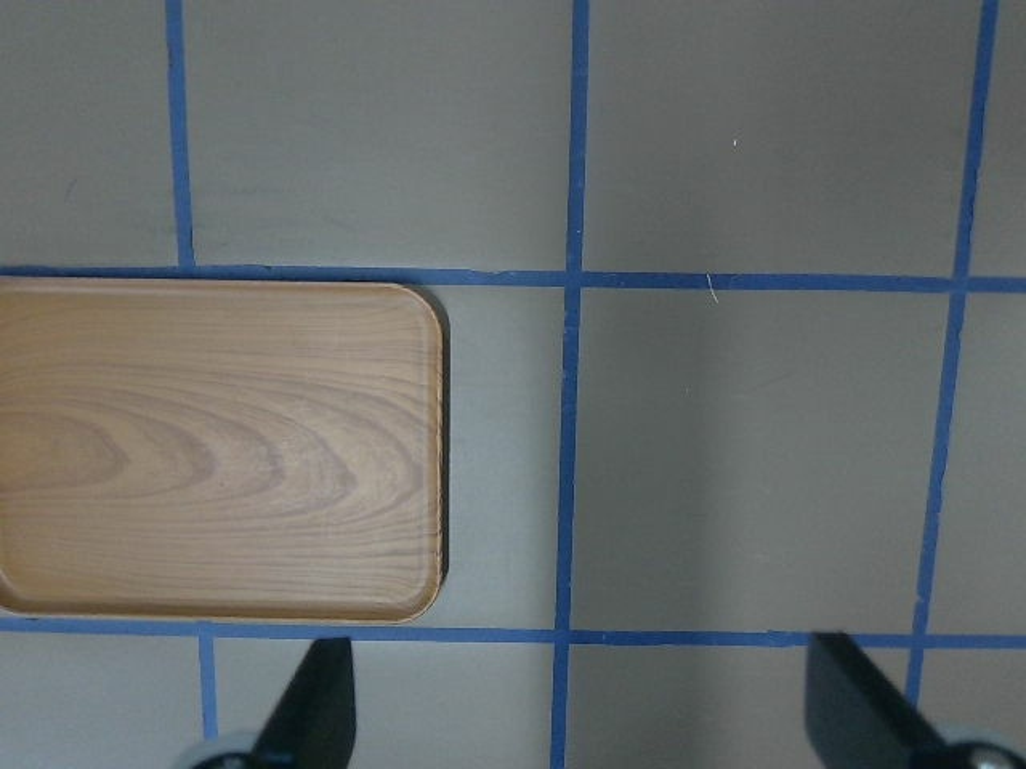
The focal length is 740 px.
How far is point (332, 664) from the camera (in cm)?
13.5
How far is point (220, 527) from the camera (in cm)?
48.7
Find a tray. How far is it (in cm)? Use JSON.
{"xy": [209, 449], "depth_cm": 47.9}
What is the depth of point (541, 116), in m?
0.45
